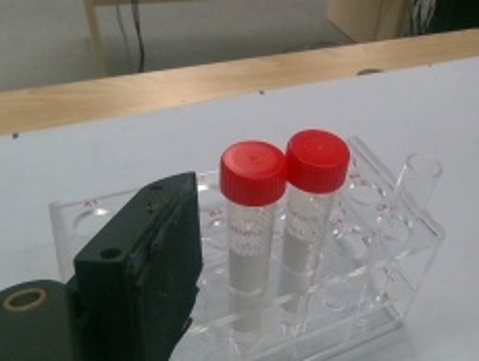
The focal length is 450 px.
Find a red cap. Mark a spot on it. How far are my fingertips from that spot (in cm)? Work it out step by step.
Where the fingertips would meet: pixel (341, 204), depth ≈ 11.2 cm
Red cap: pixel (319, 155), depth ≈ 14.5 cm
Ahead = object depth - fingertip depth = 14.5 - 11.2 = 3.3 cm
Right of the fingertips ≈ -0.4 cm
Down from the fingertips ≈ -1.5 cm
Straight-line distance = sqrt(ahead^2 + right^2 + down^2) = sqrt(3.3^2 + (-0.4)^2 + (-1.5)^2) = 3.6 cm
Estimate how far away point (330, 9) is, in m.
2.33
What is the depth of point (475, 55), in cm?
57.4
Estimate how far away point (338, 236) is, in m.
0.20
